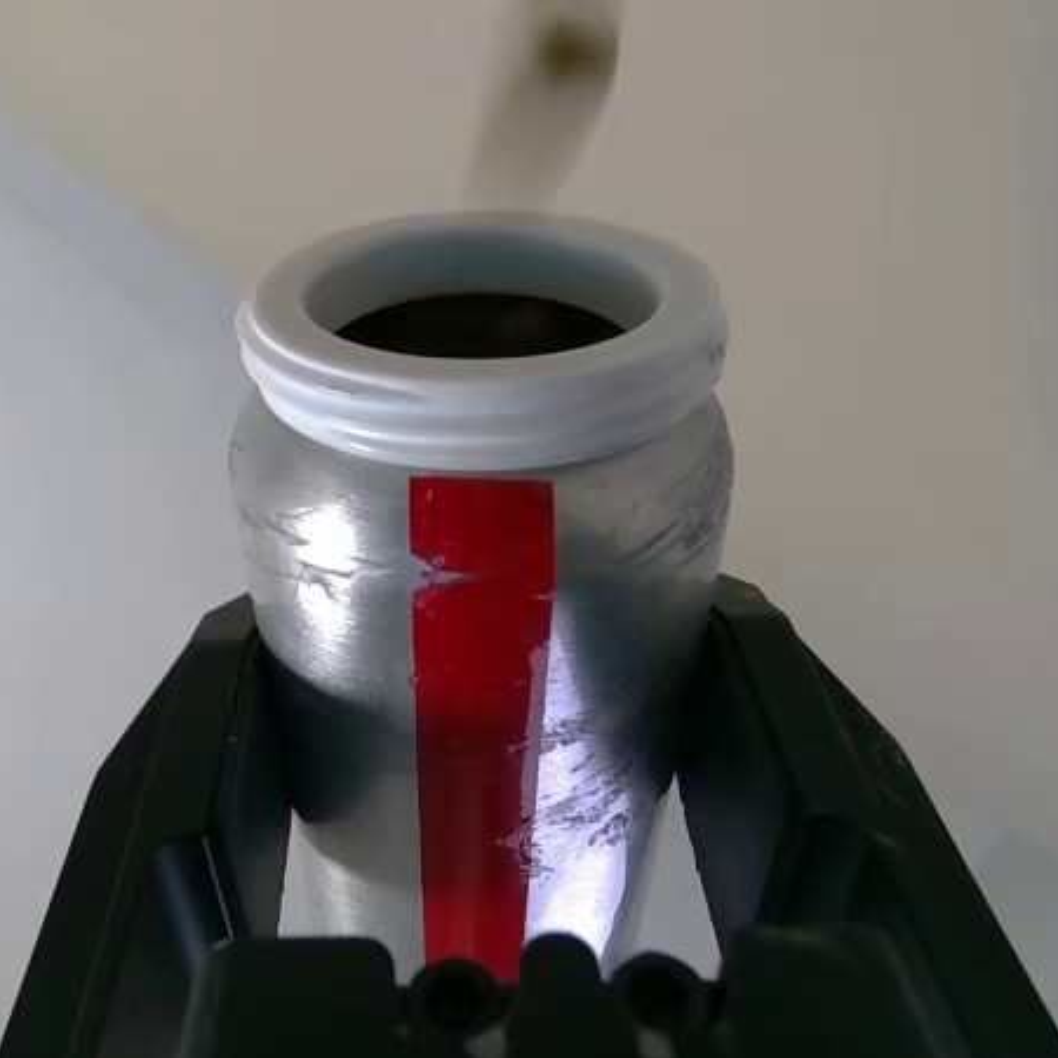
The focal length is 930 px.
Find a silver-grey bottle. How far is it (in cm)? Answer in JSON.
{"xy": [483, 588], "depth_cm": 7.9}
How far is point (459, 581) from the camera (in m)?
0.079
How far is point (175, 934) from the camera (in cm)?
7.9
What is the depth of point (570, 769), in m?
0.092
